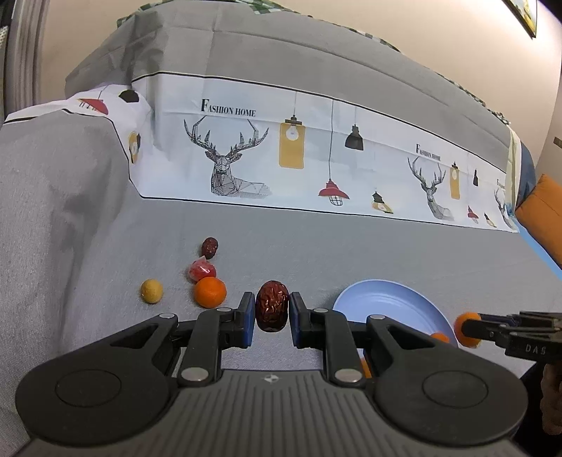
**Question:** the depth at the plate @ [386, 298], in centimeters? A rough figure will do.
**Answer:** 35

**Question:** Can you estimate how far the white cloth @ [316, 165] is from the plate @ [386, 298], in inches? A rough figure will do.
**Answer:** 15

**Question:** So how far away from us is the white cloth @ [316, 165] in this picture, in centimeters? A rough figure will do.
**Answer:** 61

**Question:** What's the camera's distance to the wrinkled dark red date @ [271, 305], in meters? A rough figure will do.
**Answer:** 0.14

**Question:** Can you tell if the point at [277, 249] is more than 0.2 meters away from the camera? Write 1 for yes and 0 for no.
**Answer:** 1

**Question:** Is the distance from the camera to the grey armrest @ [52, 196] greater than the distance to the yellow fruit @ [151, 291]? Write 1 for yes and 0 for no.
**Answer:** 0

